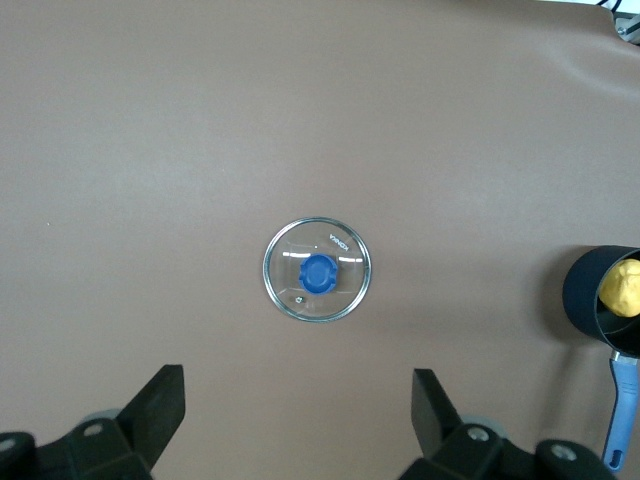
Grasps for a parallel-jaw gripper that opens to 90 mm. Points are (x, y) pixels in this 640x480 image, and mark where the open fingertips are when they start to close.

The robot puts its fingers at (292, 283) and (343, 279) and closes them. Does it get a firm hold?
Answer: Yes

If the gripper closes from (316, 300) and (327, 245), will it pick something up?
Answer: Yes

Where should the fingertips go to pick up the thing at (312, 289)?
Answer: [[293, 277], [342, 267]]

